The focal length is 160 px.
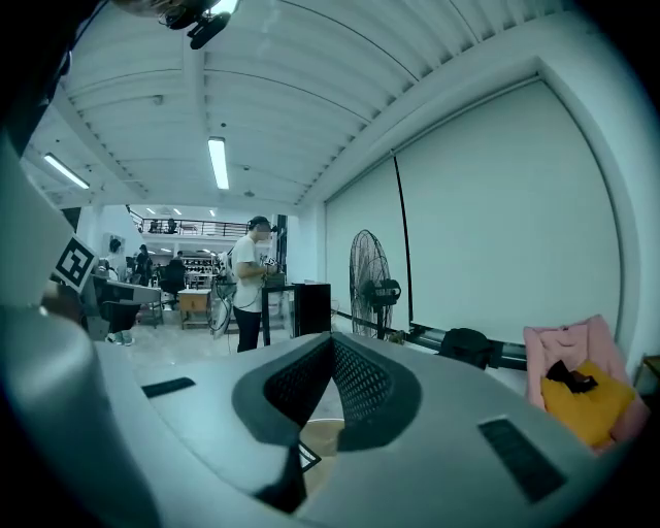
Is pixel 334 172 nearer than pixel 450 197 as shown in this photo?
No

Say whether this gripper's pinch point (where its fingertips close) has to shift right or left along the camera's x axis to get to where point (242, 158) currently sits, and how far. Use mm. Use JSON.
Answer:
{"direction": "left", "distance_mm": 1447}

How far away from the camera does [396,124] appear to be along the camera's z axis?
1.349m

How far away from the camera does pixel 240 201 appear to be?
3.382 meters

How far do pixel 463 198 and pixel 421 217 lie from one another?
0.449 metres

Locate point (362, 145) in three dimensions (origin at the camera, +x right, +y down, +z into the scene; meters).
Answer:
(0.411, -1.480, 1.814)

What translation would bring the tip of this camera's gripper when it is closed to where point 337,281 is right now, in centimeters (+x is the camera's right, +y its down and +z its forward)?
(11.4, 39.5, 267.1)

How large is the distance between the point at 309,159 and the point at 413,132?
5.352 ft

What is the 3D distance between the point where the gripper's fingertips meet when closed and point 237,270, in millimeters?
1470

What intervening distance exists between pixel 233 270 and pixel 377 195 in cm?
194.1

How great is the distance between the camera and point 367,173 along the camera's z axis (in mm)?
2143

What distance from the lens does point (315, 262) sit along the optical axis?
3.200 meters

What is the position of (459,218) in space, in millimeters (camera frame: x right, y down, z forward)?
(1091, -326, 1094)

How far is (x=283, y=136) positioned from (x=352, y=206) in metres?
1.486

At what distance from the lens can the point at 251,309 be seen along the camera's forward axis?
133.5 cm

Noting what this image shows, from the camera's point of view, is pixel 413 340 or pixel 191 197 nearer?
pixel 413 340

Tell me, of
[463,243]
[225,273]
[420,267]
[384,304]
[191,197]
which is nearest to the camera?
[384,304]

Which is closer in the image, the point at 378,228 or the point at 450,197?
the point at 450,197

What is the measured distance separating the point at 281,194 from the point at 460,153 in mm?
3503

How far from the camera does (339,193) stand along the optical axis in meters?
2.824

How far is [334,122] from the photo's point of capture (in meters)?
1.606

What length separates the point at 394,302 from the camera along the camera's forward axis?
0.947m

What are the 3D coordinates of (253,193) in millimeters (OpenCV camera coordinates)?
(-1467, -1174, 2611)

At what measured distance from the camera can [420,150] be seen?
1375mm

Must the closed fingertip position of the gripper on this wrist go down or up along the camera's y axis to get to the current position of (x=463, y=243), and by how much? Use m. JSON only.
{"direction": "up", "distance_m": 0.155}

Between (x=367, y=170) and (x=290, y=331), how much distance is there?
92.16 inches

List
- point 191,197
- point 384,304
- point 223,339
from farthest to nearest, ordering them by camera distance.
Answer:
point 191,197 > point 223,339 > point 384,304
